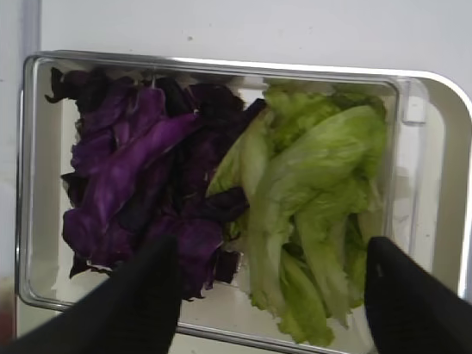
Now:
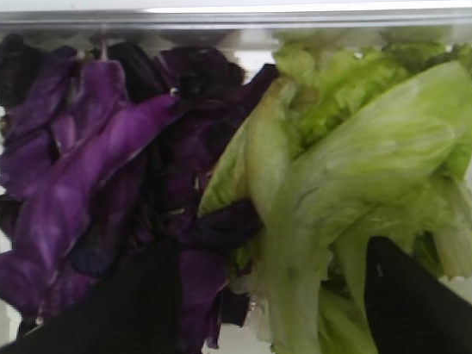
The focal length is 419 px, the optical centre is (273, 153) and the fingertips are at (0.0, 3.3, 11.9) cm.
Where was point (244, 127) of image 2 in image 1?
[240, 138]
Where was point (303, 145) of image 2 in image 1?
[276, 150]
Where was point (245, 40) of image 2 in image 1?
[246, 82]
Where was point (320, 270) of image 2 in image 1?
[283, 234]
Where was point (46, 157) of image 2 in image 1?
[107, 148]
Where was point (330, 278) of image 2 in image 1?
[290, 242]
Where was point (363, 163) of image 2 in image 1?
[309, 161]
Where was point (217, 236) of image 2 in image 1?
[217, 210]
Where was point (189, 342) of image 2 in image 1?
[192, 285]
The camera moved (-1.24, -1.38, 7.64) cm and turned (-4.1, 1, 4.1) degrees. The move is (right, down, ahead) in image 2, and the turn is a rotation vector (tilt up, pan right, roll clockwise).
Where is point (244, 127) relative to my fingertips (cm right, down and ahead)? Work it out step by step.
In image 1: (240, 138)
Lens distortion: small
Corrected for the turn = (240, 138) rotated by (4.1, -1, -4.1) degrees = (230, 111)
Parallax in y = 111 - 127 = -16 px
Pixels from centre = 111 - 153 = -42 px
Depth = (focal length * move down - pixels from centre * move ahead) / parallax = (419 * (-1.38) - (-42) * 7.64) / (-16) = (-578.22 - (-320.88)) / (-16) = -257.34 / (-16) = 16.1 cm
Right of the camera = (x - centre x) * depth / focal length = (244 - 273) * 16.1 / 419 = -1.1 cm
Down from the camera = (y - centre y) * depth / focal length = (127 - 153) * 16.1 / 419 = -1.0 cm
From the fingertips = (right, down, depth) - fingertips = (-1.1, -1.0, 16.1) - (0.0, 3.3, 11.9) = (-1.1, -4.3, 4.2) cm
Between the fingers? no
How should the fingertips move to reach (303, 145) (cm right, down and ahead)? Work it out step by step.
In image 1: (276, 150)
Lens distortion: small
Corrected for the turn = (276, 150) rotated by (4.1, -1, -4.1) degrees = (267, 120)
Parallax in x = 267 - 303 = -36 px
Pixels from centre = 267 - 273 = -6 px
Depth = (focal length * move right - pixels from centre * move ahead) / parallax = (419 * (-1.24) - (-6) * 7.64) / (-36) = (-519.56 - (-45.84)) / (-36) = -473.72 / (-36) = 13.2 cm
Right of the camera = (x - centre x) * depth / focal length = (303 - 273) * 13.2 / 419 = 0.9 cm
Down from the camera = (y - centre y) * depth / focal length = (145 - 153) * 13.2 / 419 = -0.3 cm
From the fingertips = (right, down, depth) - fingertips = (0.9, -0.3, 13.2) - (0.0, 3.3, 11.9) = (0.9, -3.6, 1.3) cm
Between the fingers? no
